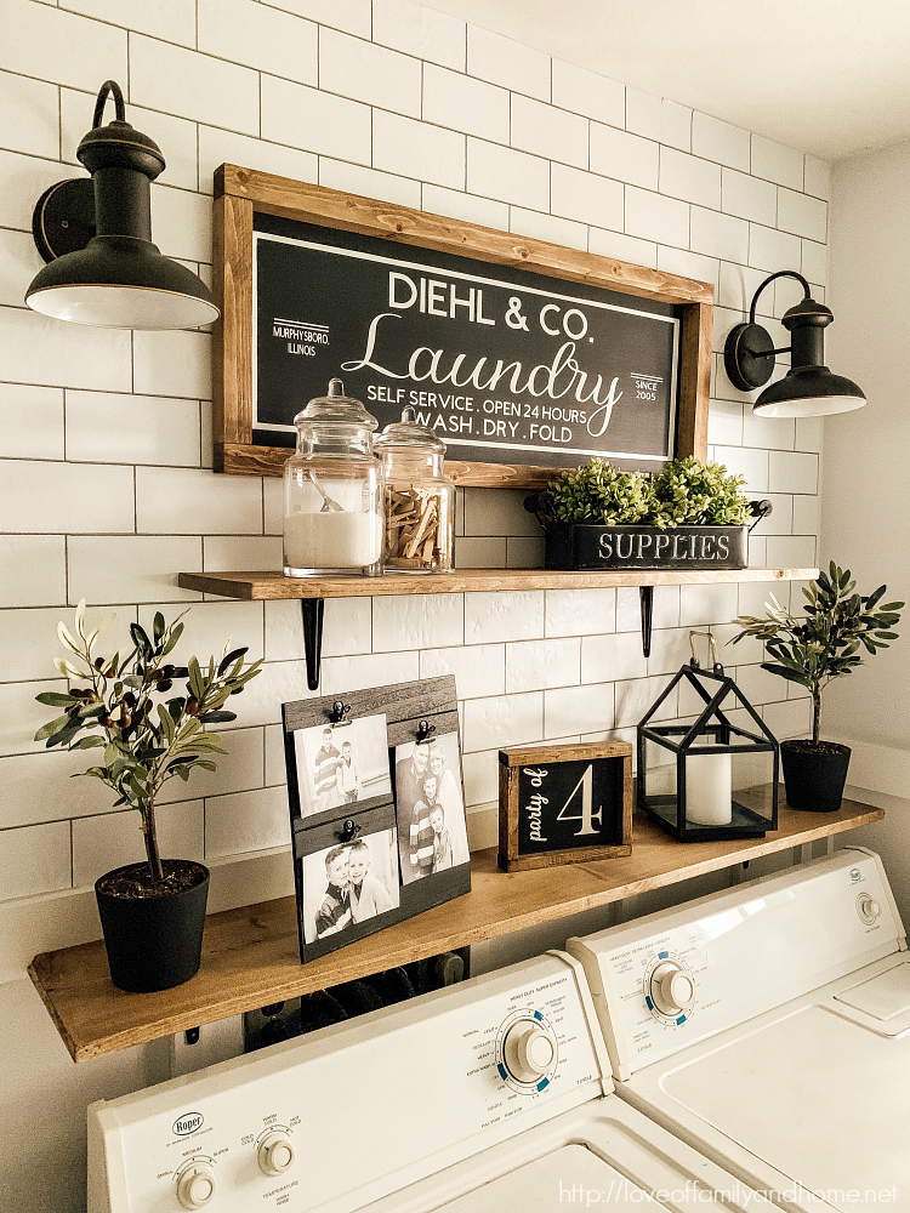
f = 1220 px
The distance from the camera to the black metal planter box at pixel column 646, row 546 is 5.4 ft.
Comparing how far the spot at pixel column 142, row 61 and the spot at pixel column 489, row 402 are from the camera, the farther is the spot at pixel column 489, row 402.
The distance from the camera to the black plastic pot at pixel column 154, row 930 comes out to 4.2 ft.
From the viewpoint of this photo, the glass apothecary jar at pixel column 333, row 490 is 4.5 ft away.
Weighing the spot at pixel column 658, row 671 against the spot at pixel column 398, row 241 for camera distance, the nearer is the spot at pixel column 398, row 241.
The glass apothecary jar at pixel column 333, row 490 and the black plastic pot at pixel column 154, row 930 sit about 1.7 ft from each other.
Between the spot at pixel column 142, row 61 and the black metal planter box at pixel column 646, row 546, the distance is 2.8 ft.
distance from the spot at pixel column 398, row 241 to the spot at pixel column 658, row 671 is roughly 2.6 ft
